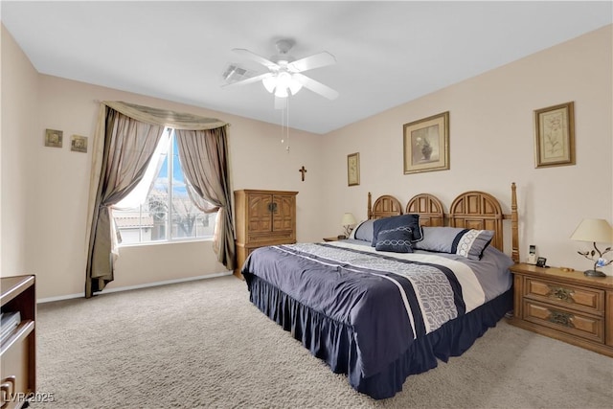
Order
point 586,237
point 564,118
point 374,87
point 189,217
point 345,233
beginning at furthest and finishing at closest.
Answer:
point 345,233
point 189,217
point 374,87
point 564,118
point 586,237

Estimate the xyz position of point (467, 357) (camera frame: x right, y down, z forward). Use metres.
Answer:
(1.24, 1.17, 2.02)

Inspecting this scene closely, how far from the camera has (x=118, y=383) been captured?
68.7 inches

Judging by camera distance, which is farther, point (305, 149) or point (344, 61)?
point (305, 149)

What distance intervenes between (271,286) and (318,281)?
2.84 feet

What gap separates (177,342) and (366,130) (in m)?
4.06

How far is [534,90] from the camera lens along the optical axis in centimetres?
271

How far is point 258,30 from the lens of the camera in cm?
232

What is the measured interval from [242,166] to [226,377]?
3.42 m

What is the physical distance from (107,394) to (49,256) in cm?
246

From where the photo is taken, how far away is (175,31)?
2.36m

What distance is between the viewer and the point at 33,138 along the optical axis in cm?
303

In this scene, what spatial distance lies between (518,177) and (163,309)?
416 cm

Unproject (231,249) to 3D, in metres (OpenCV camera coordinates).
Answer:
(-1.23, 0.74, 4.31)

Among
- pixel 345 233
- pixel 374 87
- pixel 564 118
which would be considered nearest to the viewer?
pixel 564 118

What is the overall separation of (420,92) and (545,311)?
2.84 metres

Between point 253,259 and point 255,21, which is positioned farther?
point 253,259

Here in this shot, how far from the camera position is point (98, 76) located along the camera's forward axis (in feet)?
10.4

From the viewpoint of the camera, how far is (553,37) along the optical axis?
2.46m

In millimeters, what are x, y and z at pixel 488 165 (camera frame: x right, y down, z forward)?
(2115, -458, 3068)

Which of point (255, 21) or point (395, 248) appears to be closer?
point (255, 21)

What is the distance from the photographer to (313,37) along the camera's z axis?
242 centimetres

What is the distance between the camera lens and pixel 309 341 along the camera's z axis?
7.04 ft
